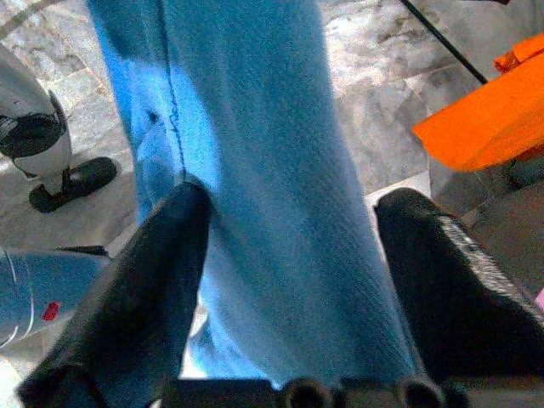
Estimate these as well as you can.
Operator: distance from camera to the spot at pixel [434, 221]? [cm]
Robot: I'd estimate 7.5 centimeters.
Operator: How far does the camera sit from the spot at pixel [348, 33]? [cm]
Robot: Around 103.5 centimeters.
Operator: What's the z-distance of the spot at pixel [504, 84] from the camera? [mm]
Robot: Maybe 585 millimeters.
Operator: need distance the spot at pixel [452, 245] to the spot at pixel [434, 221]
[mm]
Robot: About 8 millimeters, straight-line.
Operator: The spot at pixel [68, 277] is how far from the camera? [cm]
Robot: 32.8 centimeters from the camera.
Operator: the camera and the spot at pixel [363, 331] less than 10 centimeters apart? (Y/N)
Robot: Y
